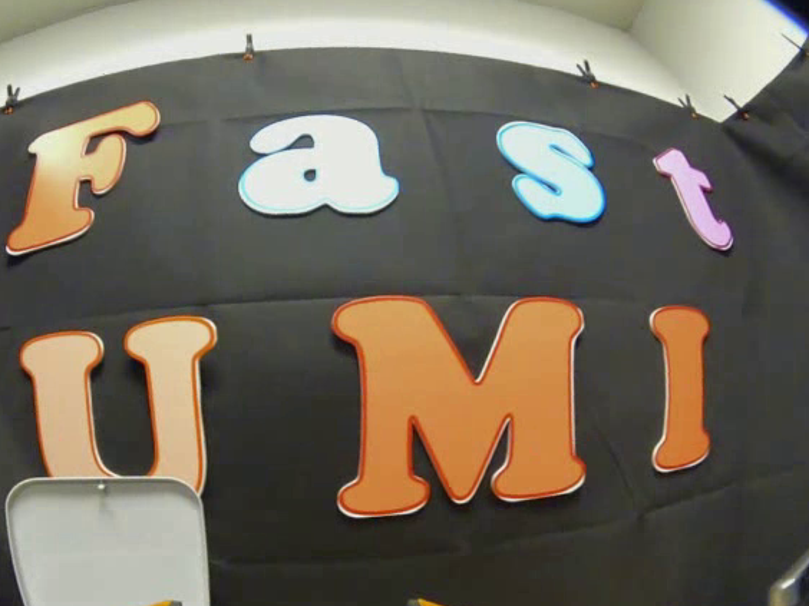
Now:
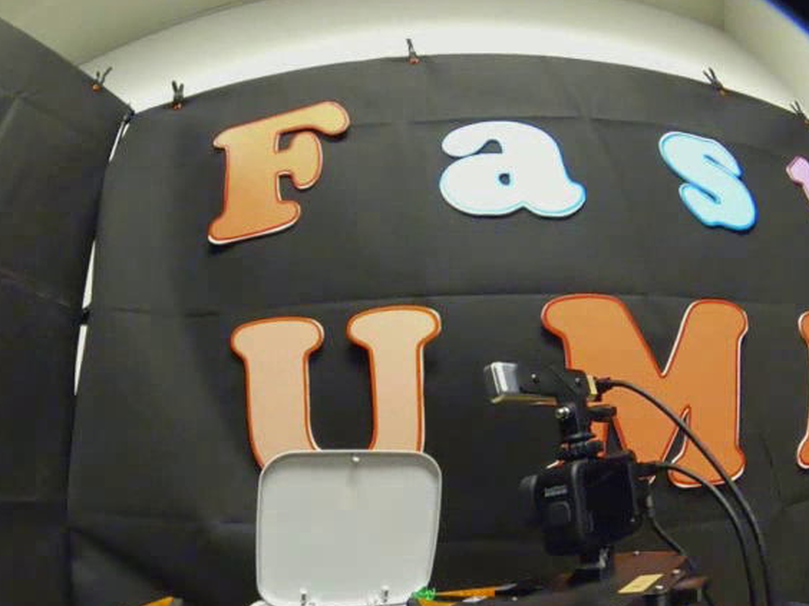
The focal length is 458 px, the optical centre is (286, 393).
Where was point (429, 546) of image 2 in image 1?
[201, 573]
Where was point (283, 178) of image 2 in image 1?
[83, 183]
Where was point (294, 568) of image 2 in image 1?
[60, 596]
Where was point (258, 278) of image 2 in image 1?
[51, 290]
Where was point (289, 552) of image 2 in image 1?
[51, 580]
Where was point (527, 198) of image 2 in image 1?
[331, 195]
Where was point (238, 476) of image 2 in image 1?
hidden
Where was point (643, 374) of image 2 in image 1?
[452, 381]
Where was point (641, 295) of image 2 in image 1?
[454, 296]
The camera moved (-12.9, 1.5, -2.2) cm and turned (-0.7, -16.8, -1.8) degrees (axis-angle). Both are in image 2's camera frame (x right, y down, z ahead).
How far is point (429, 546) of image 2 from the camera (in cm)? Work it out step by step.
In image 1: (201, 573)
Lens distortion: too large to triangulate
Depth by eye: about 48.7 cm
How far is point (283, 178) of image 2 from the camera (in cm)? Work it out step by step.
In image 1: (83, 183)
Lens distortion: too large to triangulate
Depth by eye: about 78.3 cm
